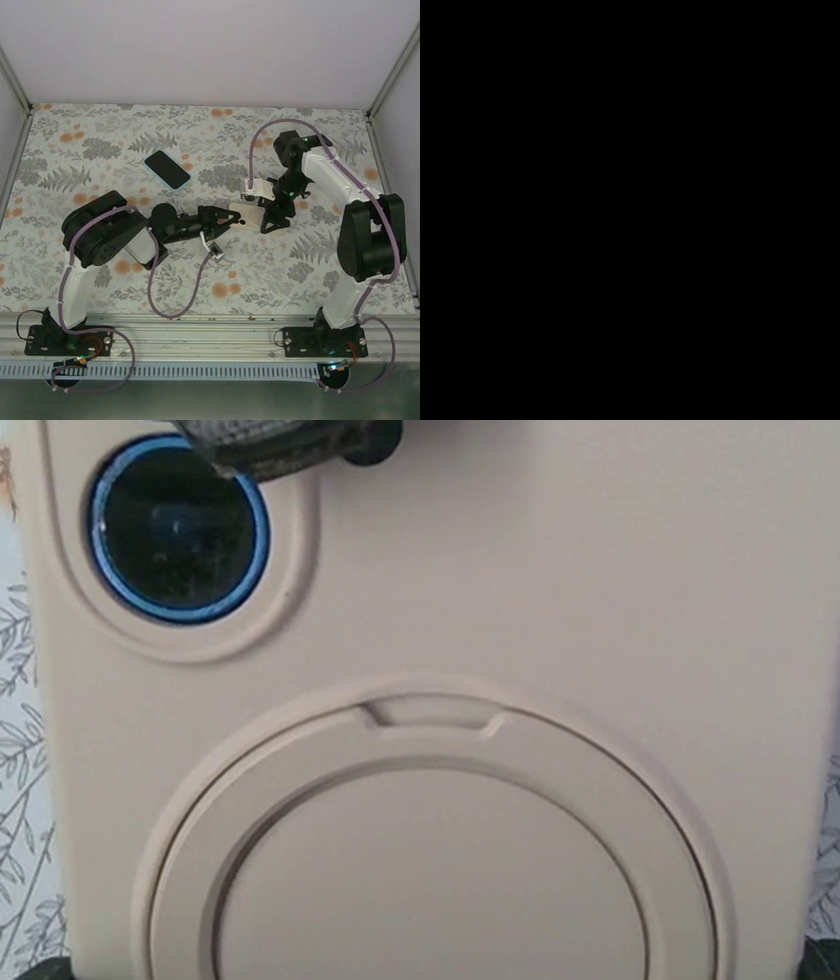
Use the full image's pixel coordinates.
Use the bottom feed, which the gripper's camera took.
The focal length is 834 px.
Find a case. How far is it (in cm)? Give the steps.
Pixel: (473, 577)
Opposite edges: (43, 693), (834, 693)
Apparent span = 834 - 43 = 791 px
Actual span ≈ 7.3 cm
Depth = focal length · actual span / apparent span = 834 · 7.3 / 791 = 7.7 cm
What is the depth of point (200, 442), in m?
0.064
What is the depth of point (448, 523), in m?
0.072
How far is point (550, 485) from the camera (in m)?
0.072
